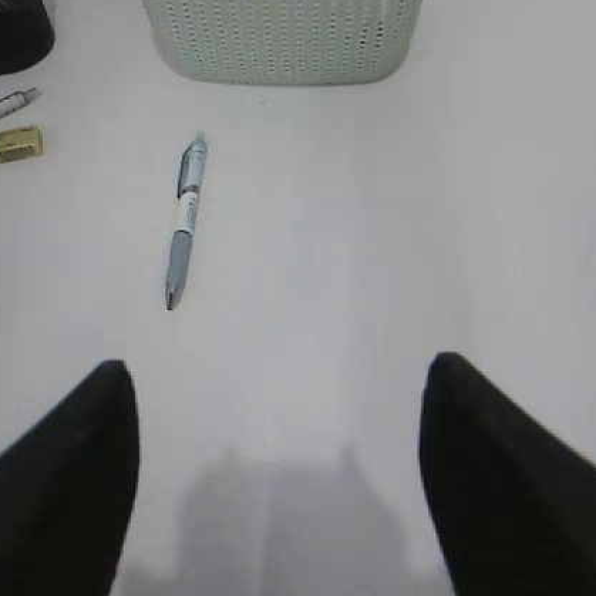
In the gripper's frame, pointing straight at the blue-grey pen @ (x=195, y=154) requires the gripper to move down.
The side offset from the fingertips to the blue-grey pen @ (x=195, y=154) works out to 2.0 inches to the left.
